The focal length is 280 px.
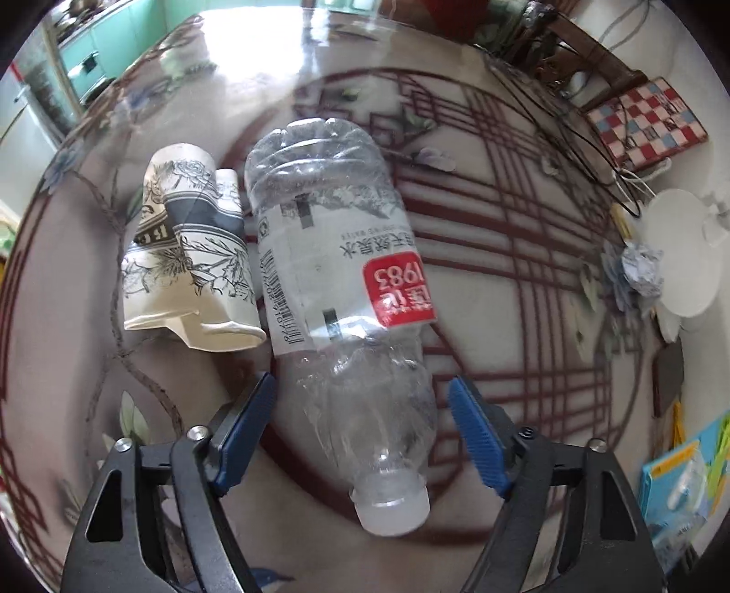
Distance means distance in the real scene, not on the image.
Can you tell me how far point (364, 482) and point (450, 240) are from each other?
137 mm

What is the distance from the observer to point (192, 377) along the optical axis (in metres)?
0.112

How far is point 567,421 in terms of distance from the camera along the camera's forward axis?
0.473 ft

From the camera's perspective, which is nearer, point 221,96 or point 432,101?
point 221,96

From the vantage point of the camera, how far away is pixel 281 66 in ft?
0.617

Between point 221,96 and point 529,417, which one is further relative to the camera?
point 221,96

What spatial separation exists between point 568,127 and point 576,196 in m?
0.198

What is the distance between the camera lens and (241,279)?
0.291 feet

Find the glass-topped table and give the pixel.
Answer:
(524, 347)

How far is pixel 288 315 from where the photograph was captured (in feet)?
0.283

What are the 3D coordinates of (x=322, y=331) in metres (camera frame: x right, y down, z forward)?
(-0.011, 0.010, 0.085)

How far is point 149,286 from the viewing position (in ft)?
0.306

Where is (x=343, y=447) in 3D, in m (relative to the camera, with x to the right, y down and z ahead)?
(-0.005, 0.049, 0.084)

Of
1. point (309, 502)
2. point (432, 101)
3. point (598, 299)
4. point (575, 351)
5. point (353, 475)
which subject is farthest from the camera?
point (432, 101)

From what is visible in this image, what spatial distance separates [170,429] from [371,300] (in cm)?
11.5

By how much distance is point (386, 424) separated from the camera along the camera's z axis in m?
0.083

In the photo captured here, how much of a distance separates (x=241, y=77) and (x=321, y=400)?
0.874ft

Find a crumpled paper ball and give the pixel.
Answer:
[641,269]

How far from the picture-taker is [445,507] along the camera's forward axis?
11.5 centimetres
